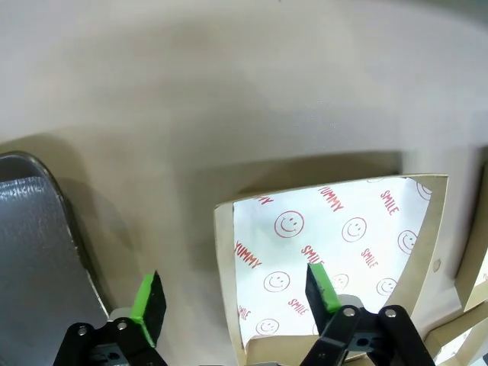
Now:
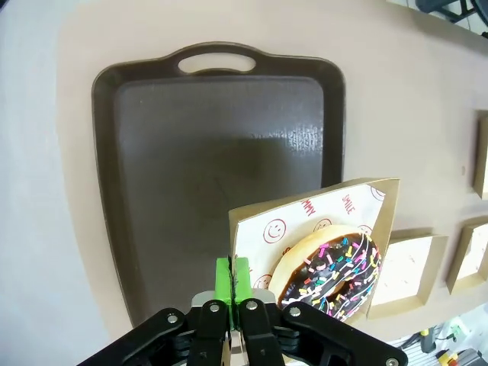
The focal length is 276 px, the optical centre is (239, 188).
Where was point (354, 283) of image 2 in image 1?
out of view
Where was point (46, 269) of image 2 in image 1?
out of view
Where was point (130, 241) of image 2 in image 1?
out of view
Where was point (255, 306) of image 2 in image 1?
on the gripper
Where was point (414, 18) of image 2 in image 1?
out of view
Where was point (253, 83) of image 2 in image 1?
out of view
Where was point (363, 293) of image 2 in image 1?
out of view
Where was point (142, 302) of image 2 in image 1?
out of view
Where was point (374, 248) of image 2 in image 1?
out of view
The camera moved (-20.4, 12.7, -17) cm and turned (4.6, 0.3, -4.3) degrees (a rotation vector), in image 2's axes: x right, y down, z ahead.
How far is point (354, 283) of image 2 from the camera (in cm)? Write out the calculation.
In image 1: out of view, so can't triangulate
Estimated depth ≈ 17.2 cm
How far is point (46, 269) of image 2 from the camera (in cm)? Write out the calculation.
In image 1: out of view, so can't triangulate
Estimated depth ≈ 35.6 cm
